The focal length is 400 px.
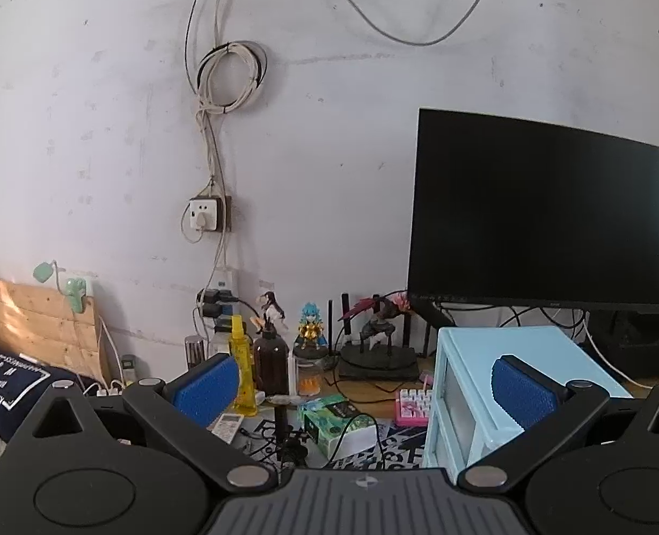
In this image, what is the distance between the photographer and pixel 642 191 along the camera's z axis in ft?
1.864

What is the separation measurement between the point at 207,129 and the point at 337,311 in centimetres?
58.0

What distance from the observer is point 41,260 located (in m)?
1.174

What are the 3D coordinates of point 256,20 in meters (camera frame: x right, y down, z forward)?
(-0.207, -0.644, 0.899)

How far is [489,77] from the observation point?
84.1 cm

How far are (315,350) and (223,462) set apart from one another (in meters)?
0.738

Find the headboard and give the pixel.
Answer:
(20, 321)

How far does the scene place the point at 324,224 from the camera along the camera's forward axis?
3.230ft

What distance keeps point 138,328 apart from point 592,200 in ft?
4.060

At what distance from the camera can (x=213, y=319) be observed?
40.38 inches

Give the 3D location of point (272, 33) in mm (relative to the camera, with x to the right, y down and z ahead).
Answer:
(-160, -600, 900)

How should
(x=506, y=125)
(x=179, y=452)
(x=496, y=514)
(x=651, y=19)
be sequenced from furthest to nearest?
1. (x=651, y=19)
2. (x=506, y=125)
3. (x=179, y=452)
4. (x=496, y=514)

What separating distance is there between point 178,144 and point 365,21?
1.909ft

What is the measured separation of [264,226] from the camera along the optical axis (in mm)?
1011

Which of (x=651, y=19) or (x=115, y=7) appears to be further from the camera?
(x=115, y=7)

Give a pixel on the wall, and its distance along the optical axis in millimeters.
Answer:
(90, 112), 1028 millimeters

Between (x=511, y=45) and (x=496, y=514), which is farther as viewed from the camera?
(x=511, y=45)

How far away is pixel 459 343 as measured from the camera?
40.3cm

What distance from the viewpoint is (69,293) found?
108.0 cm
